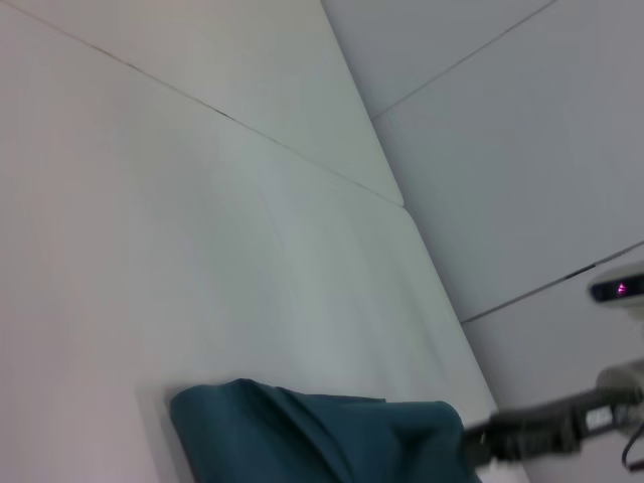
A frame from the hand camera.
**How far away does the spot at pixel [539, 69] sit from the point where this was shot?**
approximately 93 centimetres

**How far away does the shirt at [322, 433] sit from the point where this was shot?**
approximately 42 centimetres

**How far away does the spot at pixel [167, 438] sit from the point where this was shot?**
approximately 34 centimetres

**How far away does the spot at pixel [341, 296] sit from the point where this was shot?**
approximately 61 centimetres

**How far away does the spot at pixel [494, 166] sit from the point where this was shot?**
approximately 95 centimetres

**How far away does the spot at pixel [287, 372] sit from the point where this was shot?**
approximately 46 centimetres

**What's the depth to the spot at pixel [254, 67]?**
approximately 71 centimetres

